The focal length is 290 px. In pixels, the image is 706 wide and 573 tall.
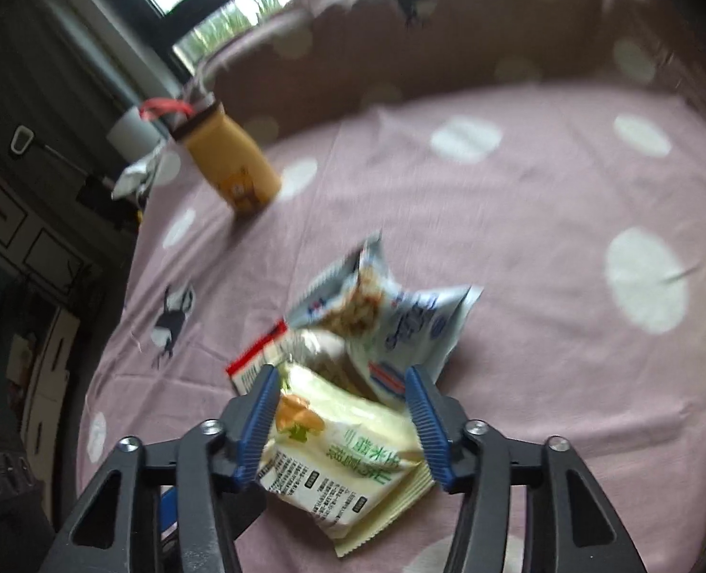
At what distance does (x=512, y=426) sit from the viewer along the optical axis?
0.112 meters

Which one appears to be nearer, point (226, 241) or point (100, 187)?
point (226, 241)

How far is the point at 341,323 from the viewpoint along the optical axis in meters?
0.141

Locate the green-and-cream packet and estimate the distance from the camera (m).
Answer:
(340, 465), 0.107 m

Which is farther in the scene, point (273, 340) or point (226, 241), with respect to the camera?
point (226, 241)

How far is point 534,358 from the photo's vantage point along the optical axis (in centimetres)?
12.5

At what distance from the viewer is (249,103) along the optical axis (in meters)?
0.407

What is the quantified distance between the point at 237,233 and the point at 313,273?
0.134m

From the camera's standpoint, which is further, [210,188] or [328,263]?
[210,188]

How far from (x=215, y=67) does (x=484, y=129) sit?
0.478 metres

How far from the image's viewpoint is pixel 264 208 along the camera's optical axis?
30.6 centimetres

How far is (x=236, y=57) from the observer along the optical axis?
0.367m

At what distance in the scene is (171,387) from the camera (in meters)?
0.215

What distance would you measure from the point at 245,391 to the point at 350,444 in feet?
0.305

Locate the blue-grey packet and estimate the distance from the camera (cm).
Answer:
(392, 322), 13.0 cm

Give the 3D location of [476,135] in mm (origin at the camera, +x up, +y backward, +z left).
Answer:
(141, -232, -116)

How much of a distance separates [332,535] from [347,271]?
0.447ft

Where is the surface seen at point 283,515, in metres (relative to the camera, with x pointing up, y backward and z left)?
(-0.129, -0.125, 0.038)

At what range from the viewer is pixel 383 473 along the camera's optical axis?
0.106 m
